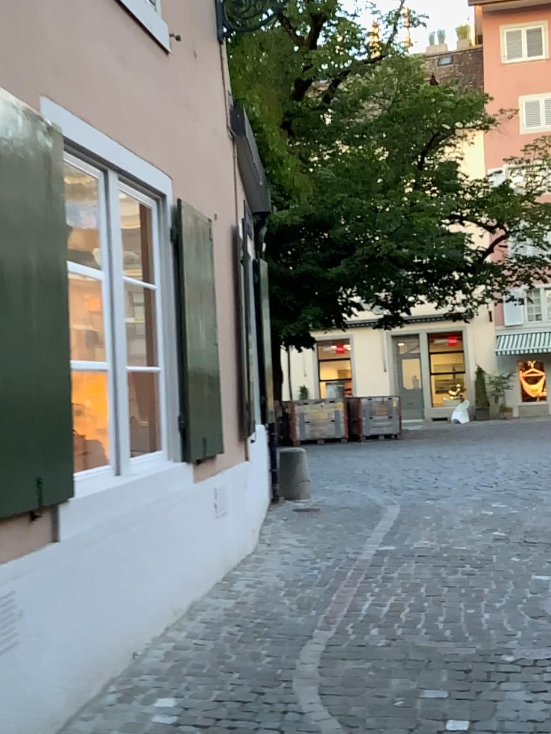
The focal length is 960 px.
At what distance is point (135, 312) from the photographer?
16.0 feet

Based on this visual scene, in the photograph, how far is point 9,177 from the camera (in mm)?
3350

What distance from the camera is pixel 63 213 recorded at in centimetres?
390

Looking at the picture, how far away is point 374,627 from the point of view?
15.5 ft

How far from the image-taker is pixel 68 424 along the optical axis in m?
3.93

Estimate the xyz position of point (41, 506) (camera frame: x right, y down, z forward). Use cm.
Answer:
(-85, 50, 354)

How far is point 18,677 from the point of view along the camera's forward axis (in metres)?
3.30

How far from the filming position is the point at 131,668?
4.23 metres

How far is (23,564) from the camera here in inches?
134

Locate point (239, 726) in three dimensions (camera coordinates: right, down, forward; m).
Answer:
(-0.13, 1.30, 3.56)

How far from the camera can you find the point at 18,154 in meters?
3.44
